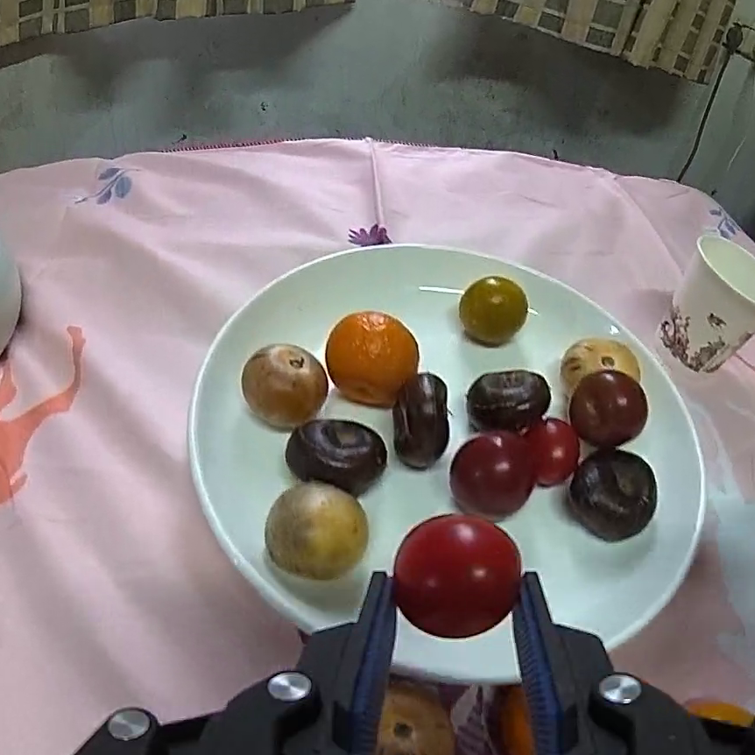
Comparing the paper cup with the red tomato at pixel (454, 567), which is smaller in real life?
The red tomato.

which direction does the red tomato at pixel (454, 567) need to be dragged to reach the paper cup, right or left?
Right.

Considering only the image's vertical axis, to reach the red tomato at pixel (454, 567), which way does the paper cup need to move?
Down.

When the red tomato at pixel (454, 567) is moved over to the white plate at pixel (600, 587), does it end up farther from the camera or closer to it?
Farther.

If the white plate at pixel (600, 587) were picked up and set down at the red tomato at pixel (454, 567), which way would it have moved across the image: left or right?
Left.

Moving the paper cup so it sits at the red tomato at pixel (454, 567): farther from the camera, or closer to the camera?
Closer.

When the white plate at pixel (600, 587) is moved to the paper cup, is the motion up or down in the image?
Up.

